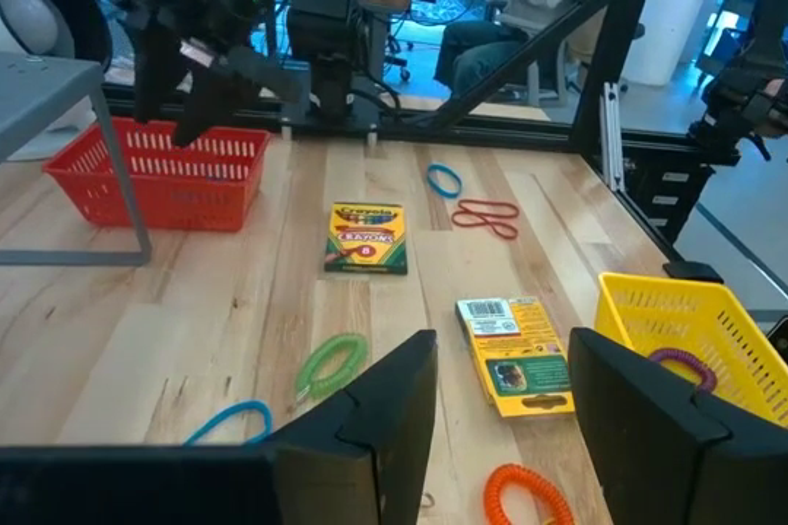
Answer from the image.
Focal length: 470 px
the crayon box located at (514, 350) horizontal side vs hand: Right
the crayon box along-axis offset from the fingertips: 21cm
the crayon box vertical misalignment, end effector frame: Down: 12cm
